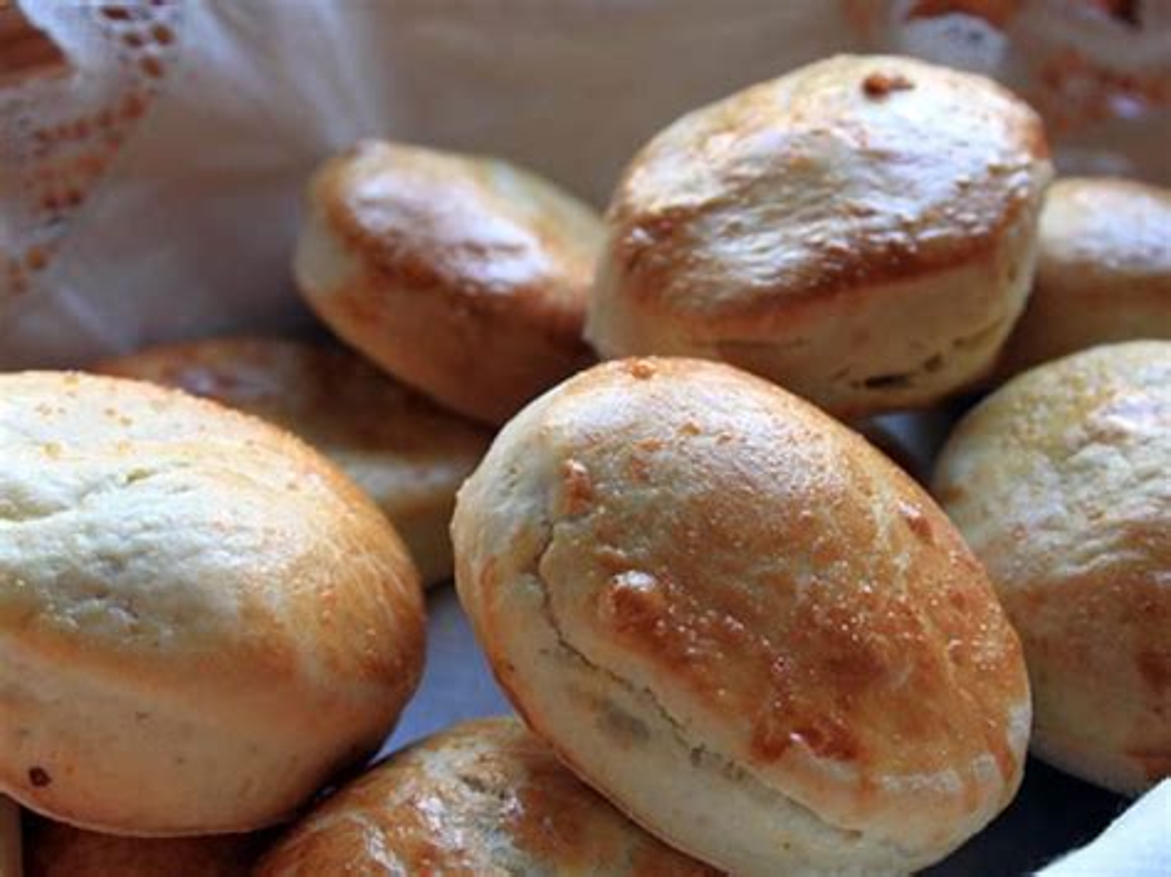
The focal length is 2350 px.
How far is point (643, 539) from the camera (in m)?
0.263
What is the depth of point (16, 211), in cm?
35.6
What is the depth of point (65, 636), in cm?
25.9
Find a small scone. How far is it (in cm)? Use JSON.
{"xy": [833, 235], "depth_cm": 31.4}
